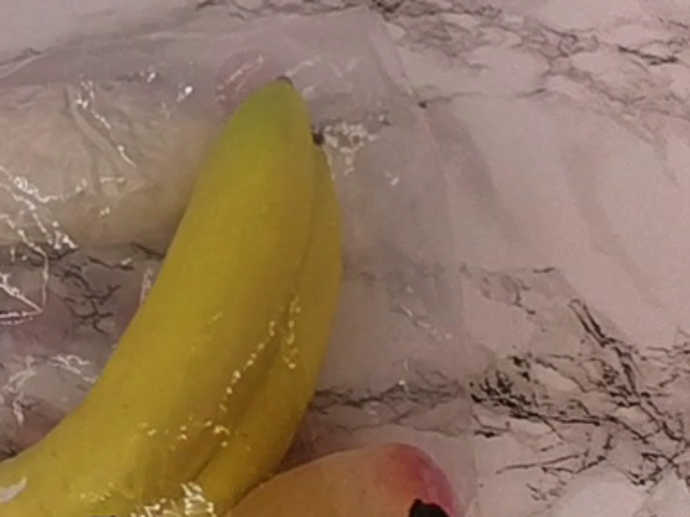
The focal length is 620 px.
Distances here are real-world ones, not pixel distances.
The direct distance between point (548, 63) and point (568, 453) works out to 15 cm.
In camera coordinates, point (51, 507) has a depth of 13 cm.
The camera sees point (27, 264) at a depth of 20 cm.
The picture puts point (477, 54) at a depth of 23 cm.
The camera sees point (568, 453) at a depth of 20 cm.
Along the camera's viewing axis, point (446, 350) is 21 cm out.
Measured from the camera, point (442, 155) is 22 cm away.
